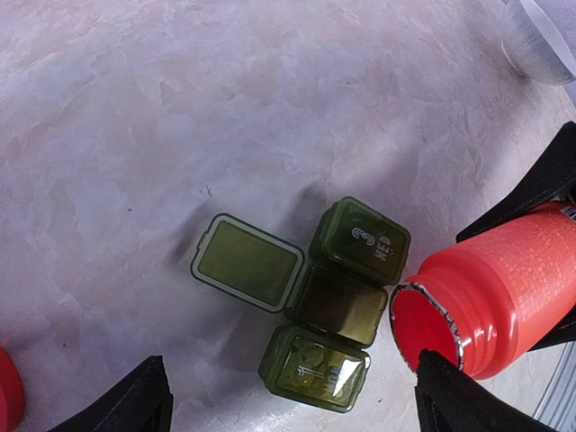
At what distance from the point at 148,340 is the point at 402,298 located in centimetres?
10.2

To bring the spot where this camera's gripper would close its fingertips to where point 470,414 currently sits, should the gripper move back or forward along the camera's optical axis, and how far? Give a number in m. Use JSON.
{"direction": "back", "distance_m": 0.035}

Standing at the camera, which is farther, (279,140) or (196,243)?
(279,140)

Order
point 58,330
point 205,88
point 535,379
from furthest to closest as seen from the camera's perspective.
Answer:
point 535,379 > point 205,88 > point 58,330

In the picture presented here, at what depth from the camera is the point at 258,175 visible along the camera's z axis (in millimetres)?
150

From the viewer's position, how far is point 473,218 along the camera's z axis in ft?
0.633

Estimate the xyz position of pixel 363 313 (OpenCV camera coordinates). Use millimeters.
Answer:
(32, 41, 129)

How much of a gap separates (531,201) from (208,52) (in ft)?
0.580

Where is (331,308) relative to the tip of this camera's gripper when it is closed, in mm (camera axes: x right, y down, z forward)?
(16, -13, 31)

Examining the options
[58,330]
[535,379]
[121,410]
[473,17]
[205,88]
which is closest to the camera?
[121,410]

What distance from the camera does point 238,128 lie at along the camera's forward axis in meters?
0.152

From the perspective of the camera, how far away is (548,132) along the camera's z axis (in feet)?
0.901

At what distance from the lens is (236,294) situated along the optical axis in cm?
11.8

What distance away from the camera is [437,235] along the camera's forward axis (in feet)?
0.584

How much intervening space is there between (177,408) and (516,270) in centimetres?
14.1

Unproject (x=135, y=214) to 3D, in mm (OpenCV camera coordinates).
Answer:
(-67, -1, 128)

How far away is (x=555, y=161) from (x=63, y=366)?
0.749 ft

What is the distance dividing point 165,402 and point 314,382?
0.187ft

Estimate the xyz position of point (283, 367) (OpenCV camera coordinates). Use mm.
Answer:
(-2, 57, 111)

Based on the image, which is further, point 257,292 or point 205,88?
point 205,88

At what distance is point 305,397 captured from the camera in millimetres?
110

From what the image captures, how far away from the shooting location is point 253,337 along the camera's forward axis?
13.3 centimetres

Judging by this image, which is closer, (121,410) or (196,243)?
(121,410)

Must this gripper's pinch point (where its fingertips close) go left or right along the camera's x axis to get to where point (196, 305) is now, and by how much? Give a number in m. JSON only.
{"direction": "left", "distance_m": 0.041}

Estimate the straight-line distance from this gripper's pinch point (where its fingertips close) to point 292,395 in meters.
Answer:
0.023

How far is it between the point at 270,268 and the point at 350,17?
191 mm

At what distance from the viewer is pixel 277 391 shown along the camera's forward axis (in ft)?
0.353
